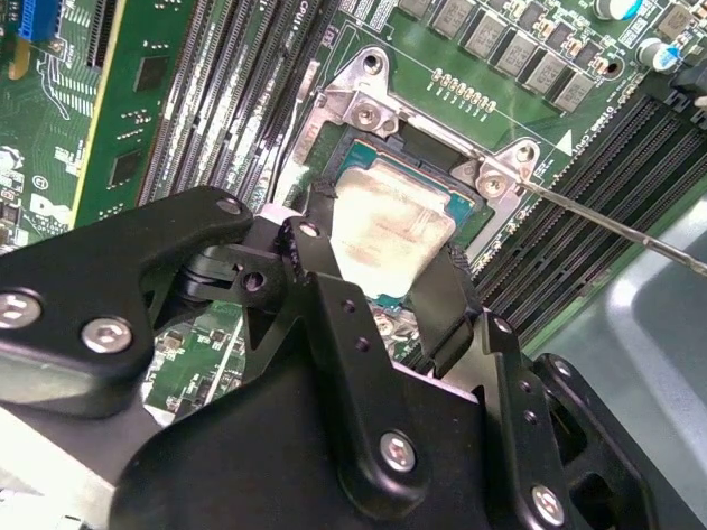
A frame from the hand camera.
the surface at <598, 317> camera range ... 0.170 m.
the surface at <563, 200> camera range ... 0.123 m.
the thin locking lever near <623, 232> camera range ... 0.102 m.
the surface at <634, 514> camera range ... 0.084 m.
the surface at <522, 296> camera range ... 0.173 m.
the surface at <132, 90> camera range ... 0.111 m.
